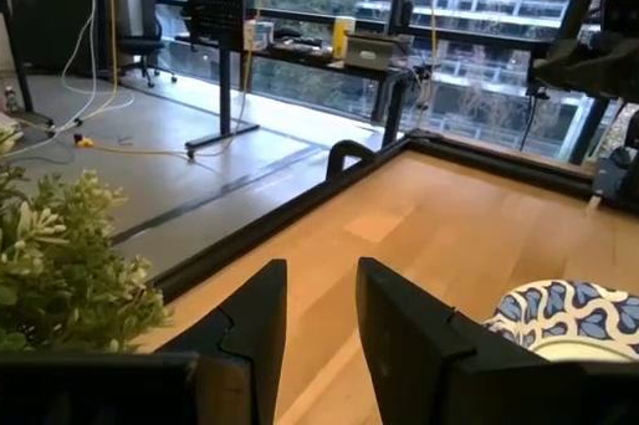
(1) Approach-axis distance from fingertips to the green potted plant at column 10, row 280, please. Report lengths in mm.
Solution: 34 millimetres
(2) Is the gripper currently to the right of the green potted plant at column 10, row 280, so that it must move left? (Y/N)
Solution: Y
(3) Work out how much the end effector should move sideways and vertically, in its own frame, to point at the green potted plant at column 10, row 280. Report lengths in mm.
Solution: left by 113 millimetres, down by 22 millimetres
